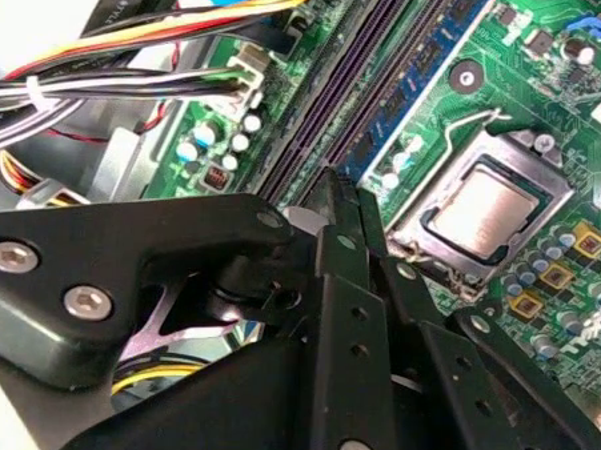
Q1. Out of the spot at pixel 567,318 and the spot at pixel 144,96, which one is the farther away?
[a] the spot at pixel 144,96 [b] the spot at pixel 567,318
A1. b

Q2. Out of the CPU socket at 484,213 and the spot at pixel 157,337, which one is the farther away?
[a] the CPU socket at 484,213 [b] the spot at pixel 157,337
A2. a

Q3. Out of the spot at pixel 440,213 and the spot at pixel 189,305, which one is the farther away?
[a] the spot at pixel 189,305 [b] the spot at pixel 440,213
A3. b

